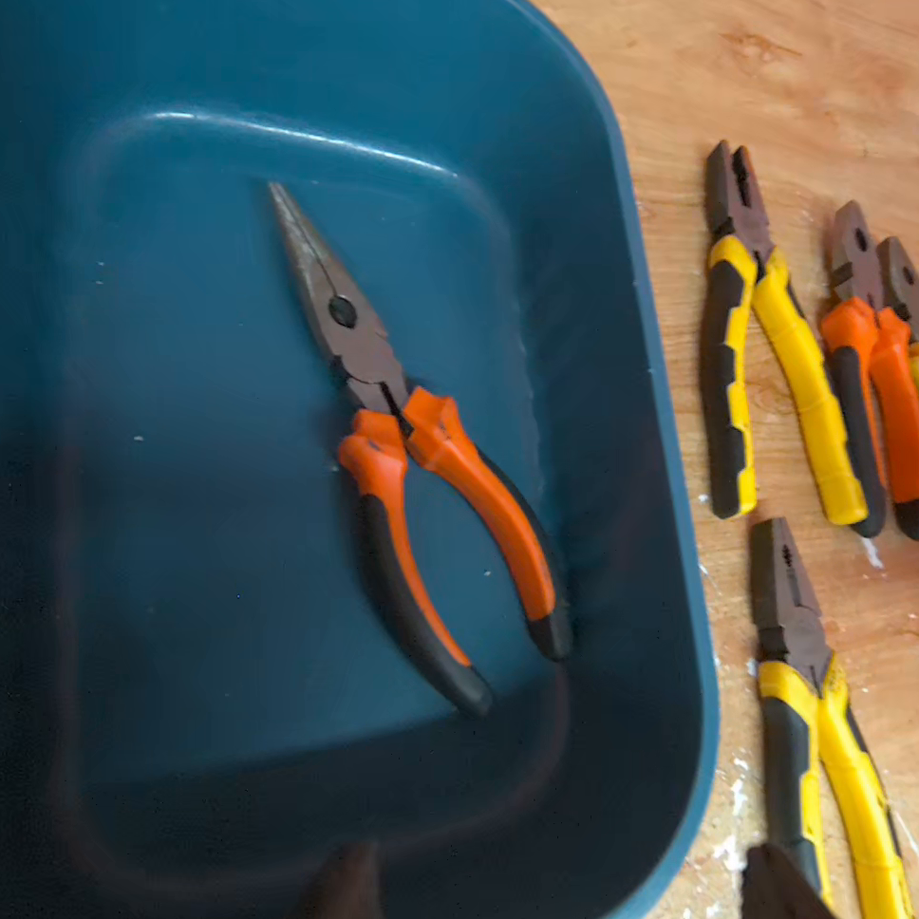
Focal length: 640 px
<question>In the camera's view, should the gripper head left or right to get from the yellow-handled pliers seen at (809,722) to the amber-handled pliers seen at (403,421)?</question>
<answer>left</answer>
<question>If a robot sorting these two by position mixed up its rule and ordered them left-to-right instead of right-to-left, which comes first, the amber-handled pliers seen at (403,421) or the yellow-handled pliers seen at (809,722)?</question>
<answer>the amber-handled pliers</answer>
